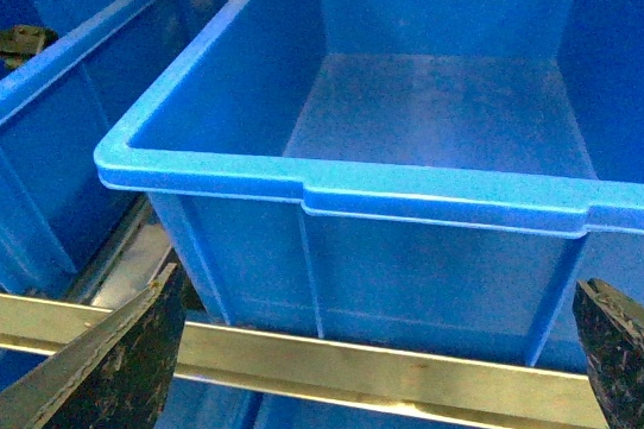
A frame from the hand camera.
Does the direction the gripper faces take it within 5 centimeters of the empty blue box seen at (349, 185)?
Yes

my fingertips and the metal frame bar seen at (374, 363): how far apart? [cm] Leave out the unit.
23.0

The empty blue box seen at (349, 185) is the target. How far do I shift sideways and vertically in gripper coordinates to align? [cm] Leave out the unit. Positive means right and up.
-0.3, -3.0

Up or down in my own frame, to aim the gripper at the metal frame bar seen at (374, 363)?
down

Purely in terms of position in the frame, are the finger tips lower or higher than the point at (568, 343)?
Higher

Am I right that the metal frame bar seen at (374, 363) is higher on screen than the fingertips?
No

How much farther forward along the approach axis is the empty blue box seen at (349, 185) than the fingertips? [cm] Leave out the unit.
9.7

